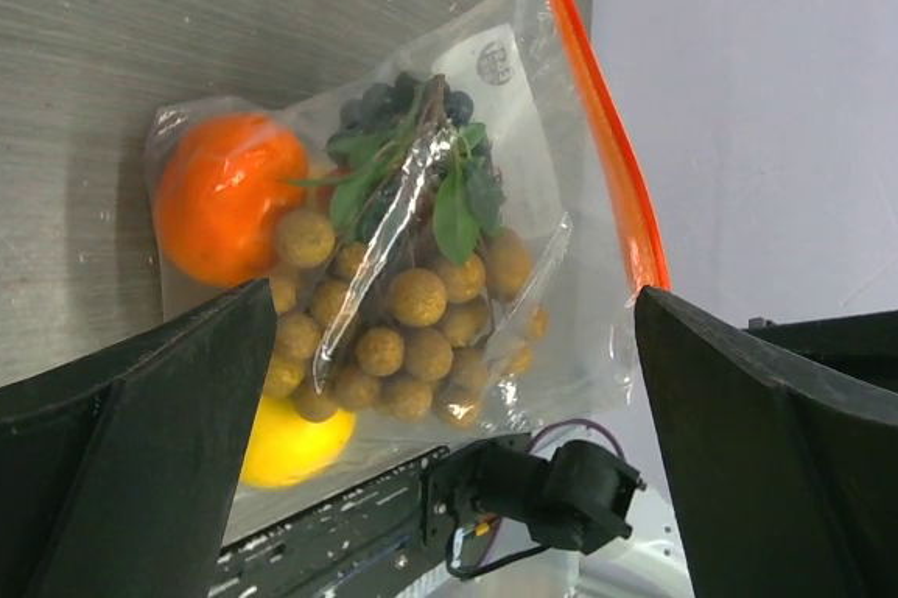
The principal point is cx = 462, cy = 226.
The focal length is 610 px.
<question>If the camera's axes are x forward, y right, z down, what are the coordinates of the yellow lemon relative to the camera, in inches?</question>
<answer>11.8, -3.3, 4.3</answer>
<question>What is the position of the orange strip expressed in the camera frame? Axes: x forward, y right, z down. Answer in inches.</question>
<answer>9.6, 2.8, 0.5</answer>
